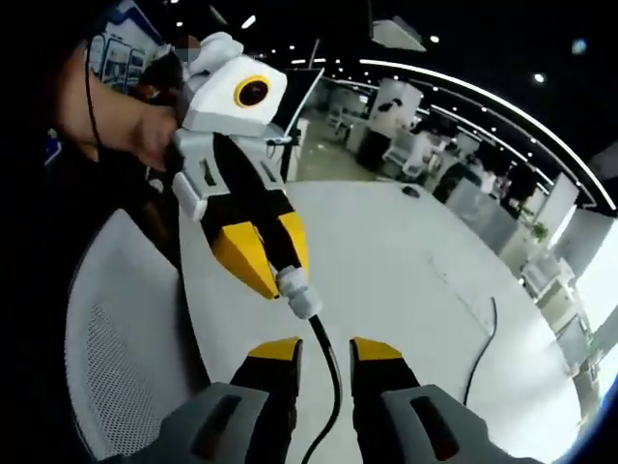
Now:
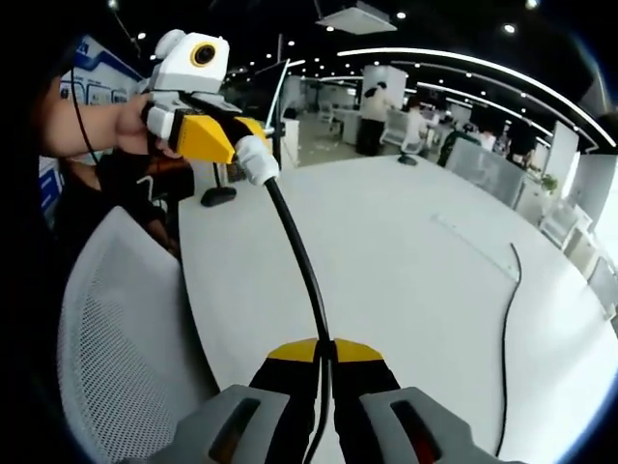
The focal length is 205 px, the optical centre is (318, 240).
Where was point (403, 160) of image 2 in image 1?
[407, 192]
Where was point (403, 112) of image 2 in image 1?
[411, 133]
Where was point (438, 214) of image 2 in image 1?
[432, 258]
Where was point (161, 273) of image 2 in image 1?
[161, 284]
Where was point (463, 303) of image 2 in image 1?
[440, 351]
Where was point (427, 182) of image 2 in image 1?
[425, 219]
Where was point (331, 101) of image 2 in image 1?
[342, 105]
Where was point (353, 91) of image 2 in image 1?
[365, 99]
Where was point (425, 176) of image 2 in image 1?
[425, 212]
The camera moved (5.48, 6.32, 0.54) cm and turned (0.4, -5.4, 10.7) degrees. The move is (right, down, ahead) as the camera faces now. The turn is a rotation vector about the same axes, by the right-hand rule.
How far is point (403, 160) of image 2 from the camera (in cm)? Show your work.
Match in image 1: (407, 192)
Lens distortion: too large to triangulate
Depth ≈ 86.0 cm
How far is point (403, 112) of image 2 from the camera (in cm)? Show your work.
Match in image 1: (411, 133)
Lens distortion: too large to triangulate
Depth ≈ 231.5 cm
